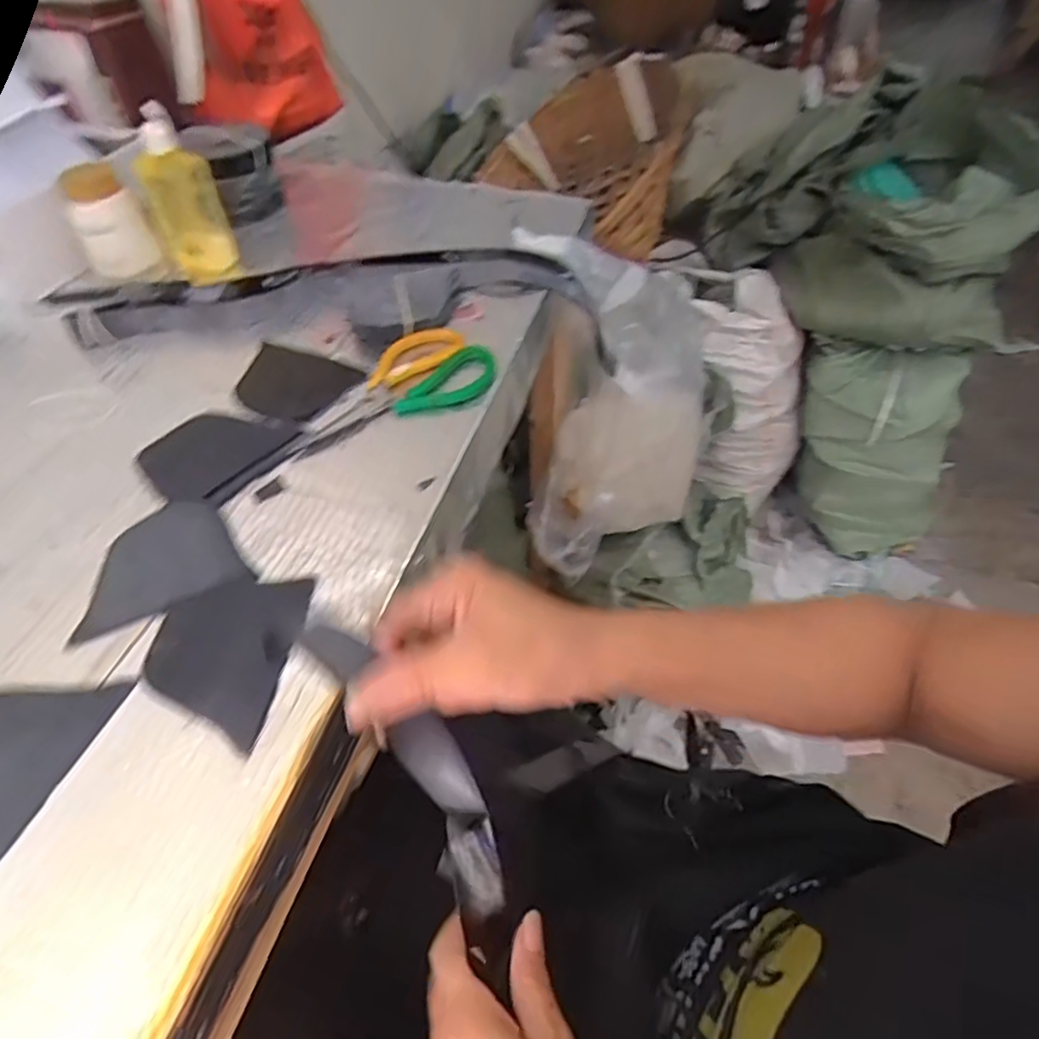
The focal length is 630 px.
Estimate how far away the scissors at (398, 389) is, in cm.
54.1
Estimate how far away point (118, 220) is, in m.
0.61
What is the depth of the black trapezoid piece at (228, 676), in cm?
39.7
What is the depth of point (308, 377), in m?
0.56
